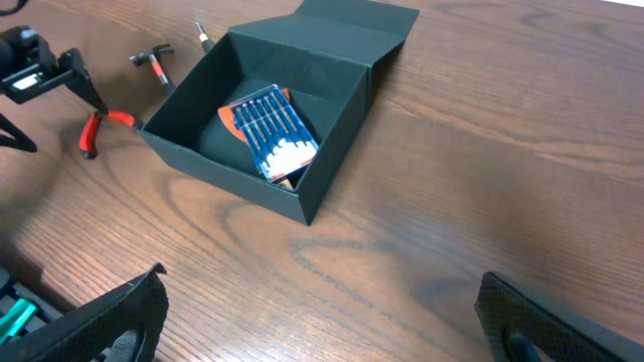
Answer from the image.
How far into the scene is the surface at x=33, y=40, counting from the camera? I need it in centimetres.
Roughly 35.5 centimetres.
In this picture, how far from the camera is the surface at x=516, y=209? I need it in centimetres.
I'd estimate 35.6 centimetres.
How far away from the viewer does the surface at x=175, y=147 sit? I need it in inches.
The depth is 13.2 inches.
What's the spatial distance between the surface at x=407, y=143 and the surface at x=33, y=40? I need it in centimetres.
Roughly 44.0 centimetres.
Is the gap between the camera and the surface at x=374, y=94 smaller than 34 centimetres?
no
